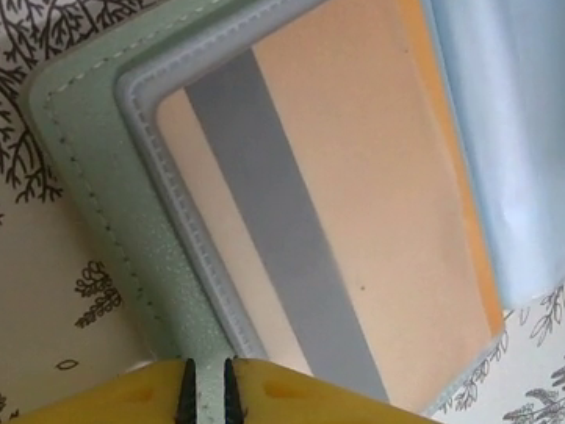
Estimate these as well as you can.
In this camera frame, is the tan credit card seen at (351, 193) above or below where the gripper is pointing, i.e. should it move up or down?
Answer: up
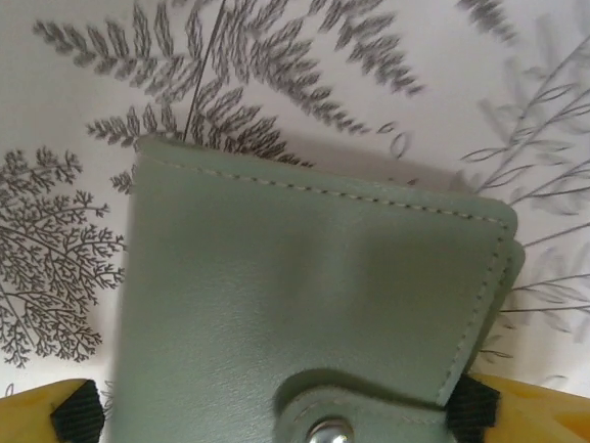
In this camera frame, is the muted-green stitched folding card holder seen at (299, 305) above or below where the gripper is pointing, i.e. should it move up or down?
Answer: up
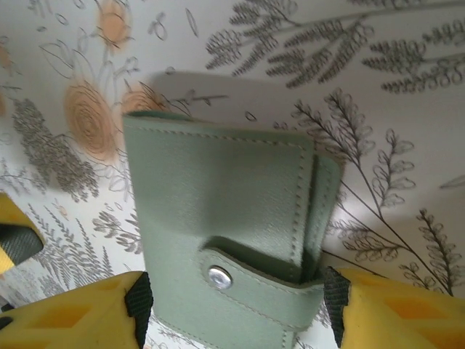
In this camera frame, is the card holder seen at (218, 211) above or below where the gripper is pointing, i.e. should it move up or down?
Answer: up
